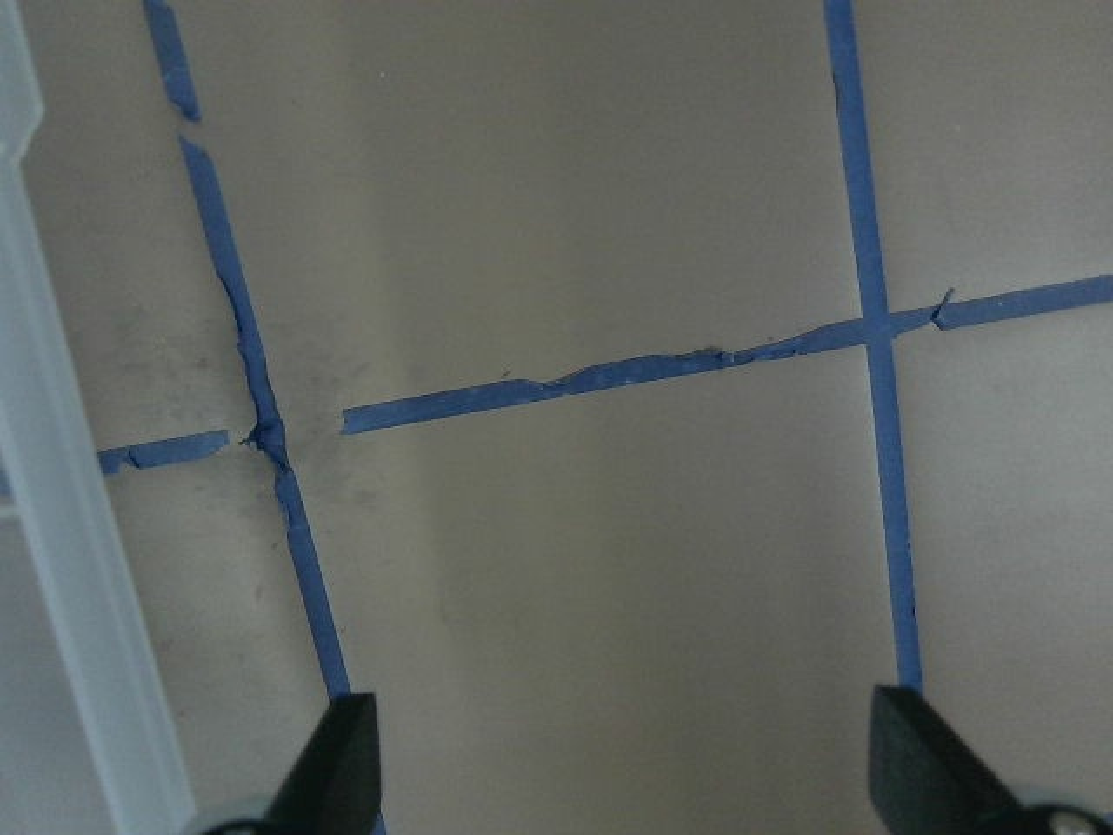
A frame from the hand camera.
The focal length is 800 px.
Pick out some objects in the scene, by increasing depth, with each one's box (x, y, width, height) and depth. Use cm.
- blue tape strip: [144, 0, 56, 122], 28.9 cm
- blue tape strip: [824, 0, 98, 689], 29.4 cm
- blue tape strip: [932, 275, 181, 56], 30.7 cm
- blue tape strip: [889, 306, 50, 31], 30.9 cm
- blue tape strip: [343, 320, 520, 115], 31.4 cm
- blue tape strip: [181, 137, 169, 561], 31.7 cm
- blue tape strip: [97, 430, 133, 45], 31.8 cm

